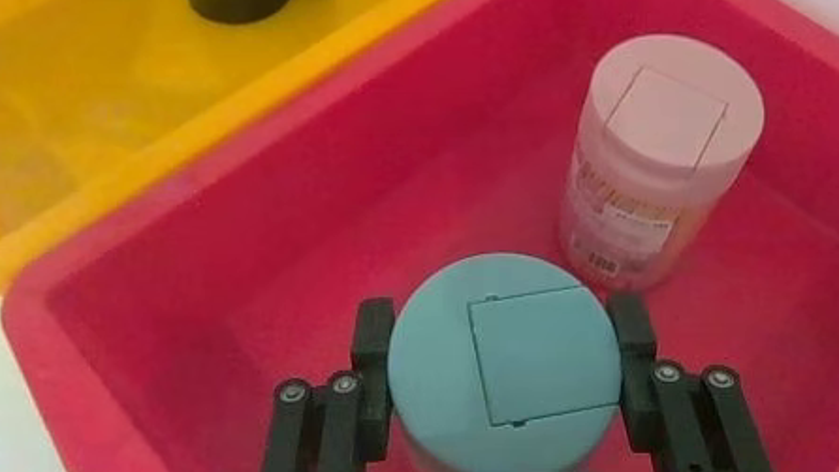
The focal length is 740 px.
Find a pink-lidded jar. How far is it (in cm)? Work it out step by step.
Pixel: (670, 123)
Opposite edges: (577, 139), (727, 189)
Apparent size = sqrt((727 - 577)**2 + (189 - 139)**2) = 158 px
Physical size ~ 4.5 cm
Distance = focal length * physical size / apparent size = 740 * 4.5 / 158 = 21.1 cm
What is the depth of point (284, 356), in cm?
24.0
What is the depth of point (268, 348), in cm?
24.2
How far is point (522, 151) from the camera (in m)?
0.294
